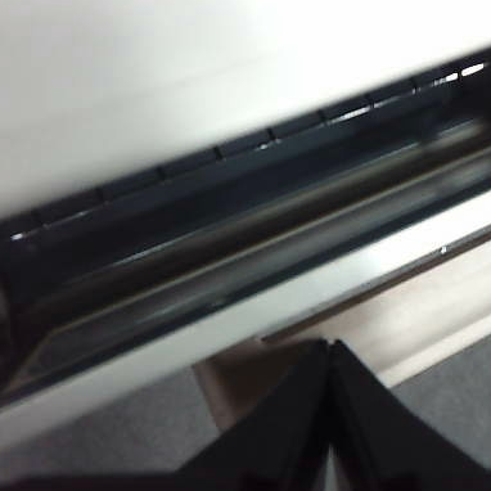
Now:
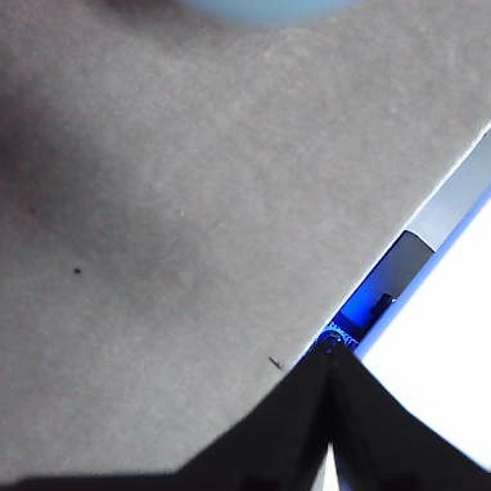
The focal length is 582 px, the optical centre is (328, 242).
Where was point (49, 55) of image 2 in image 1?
out of view
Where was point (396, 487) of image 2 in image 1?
on the gripper
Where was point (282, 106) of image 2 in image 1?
out of view
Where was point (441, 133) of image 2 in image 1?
out of view
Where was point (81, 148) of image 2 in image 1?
out of view
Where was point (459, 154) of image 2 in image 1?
out of view
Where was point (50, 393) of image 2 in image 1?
out of view
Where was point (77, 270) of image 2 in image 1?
out of view
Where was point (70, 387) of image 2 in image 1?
out of view
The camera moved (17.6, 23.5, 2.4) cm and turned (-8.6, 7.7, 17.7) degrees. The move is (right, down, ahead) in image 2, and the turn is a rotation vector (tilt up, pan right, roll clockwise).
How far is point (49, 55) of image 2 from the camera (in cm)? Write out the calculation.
Same point in image 1: out of view, so can't triangulate
Depth ≈ 29.9 cm
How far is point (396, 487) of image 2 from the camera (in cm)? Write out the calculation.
Same point in image 1: it moves with the camera, so can't triangulate
Depth ≈ 6.5 cm
